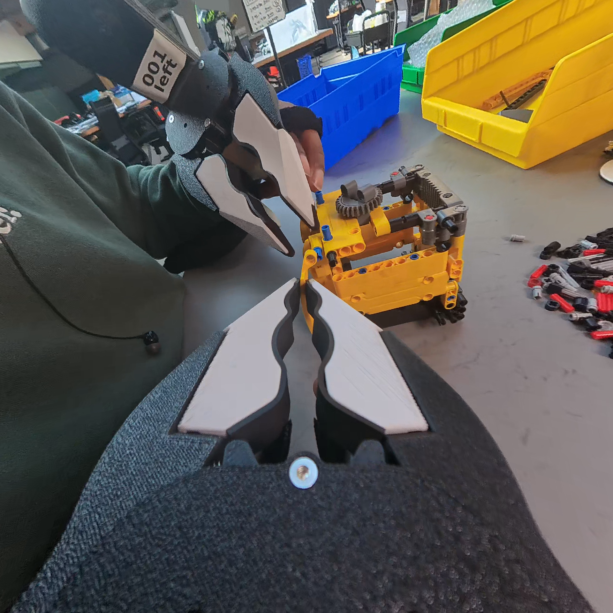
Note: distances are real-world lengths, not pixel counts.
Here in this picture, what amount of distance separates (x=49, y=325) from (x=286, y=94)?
2.021 ft

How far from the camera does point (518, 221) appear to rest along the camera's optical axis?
247 mm

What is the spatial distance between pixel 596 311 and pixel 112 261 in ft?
1.28

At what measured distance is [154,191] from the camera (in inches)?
13.18

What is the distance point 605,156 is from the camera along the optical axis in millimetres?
269

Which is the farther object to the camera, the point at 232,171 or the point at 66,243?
the point at 66,243

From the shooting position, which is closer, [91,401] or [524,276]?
[91,401]

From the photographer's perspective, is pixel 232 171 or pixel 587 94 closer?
pixel 232 171

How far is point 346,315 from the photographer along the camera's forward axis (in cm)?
10.4

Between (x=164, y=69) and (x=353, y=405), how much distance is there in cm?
24.7

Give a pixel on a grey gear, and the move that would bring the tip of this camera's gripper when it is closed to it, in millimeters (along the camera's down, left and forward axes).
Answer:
(358, 202), offset (-49, -32, 5)

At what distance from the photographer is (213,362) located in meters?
0.08

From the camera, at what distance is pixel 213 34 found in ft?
7.20

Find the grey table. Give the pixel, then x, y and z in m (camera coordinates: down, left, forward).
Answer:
[497,381], at (0.048, -0.123, 0.165)

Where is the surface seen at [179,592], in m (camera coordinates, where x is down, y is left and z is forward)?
(0.042, 0.019, 0.038)

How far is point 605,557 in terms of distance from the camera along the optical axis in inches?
4.30

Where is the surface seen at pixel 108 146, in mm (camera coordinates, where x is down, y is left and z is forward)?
(-1849, 2288, 2975)

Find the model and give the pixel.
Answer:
(384, 252)

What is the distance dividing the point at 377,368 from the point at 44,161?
13.87 inches

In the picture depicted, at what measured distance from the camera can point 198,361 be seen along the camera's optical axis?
0.270 feet
